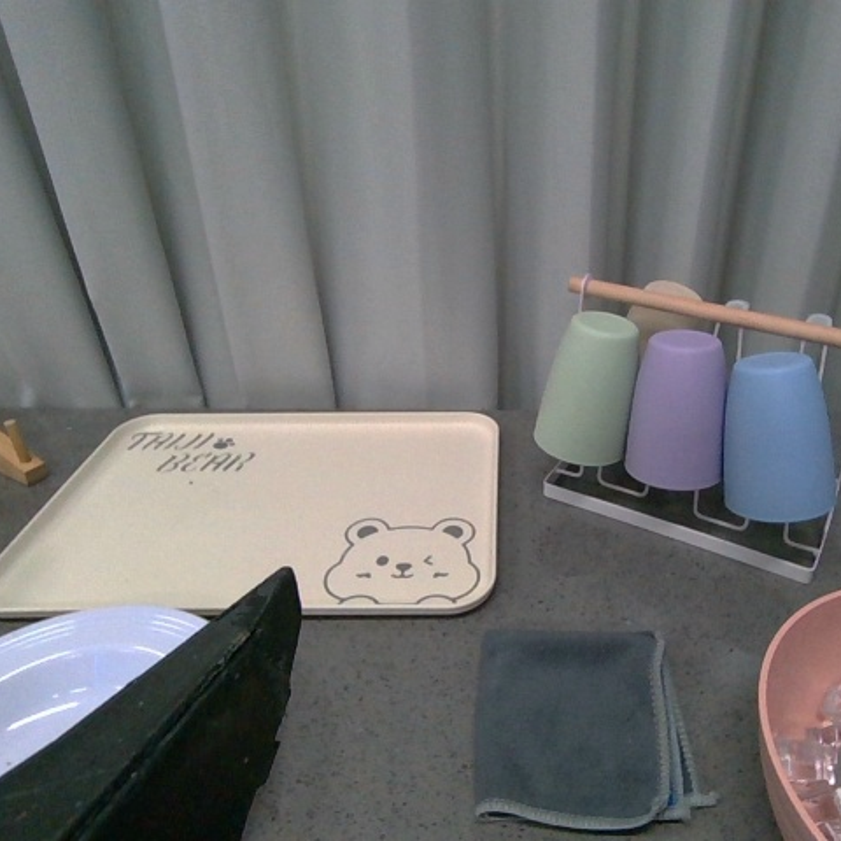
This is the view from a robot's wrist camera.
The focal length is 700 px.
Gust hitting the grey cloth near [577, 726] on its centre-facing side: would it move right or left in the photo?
Right
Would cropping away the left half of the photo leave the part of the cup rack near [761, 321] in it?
Yes
